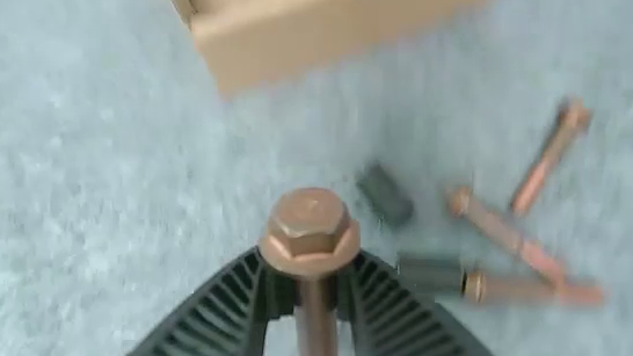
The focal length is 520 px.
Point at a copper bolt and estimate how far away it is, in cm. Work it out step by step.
Location: (575, 117)
Opposite edges: (522, 215), (581, 103)
Apparent span = √((581 − 522)² + (215 − 103)²) = 127 px
True span ≈ 7.6 cm
Distance from the camera = focal length × true span / apparent span = 520 × 7.6 / 127 = 31.1 cm
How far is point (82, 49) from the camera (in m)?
0.345
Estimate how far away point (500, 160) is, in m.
0.310
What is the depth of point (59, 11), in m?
0.356
